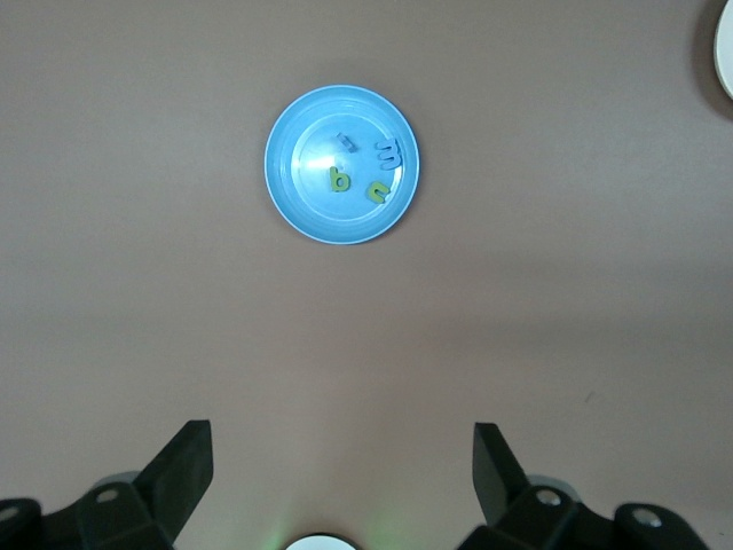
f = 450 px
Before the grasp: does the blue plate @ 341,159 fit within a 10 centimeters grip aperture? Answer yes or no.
No.
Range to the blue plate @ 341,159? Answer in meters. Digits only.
0.585
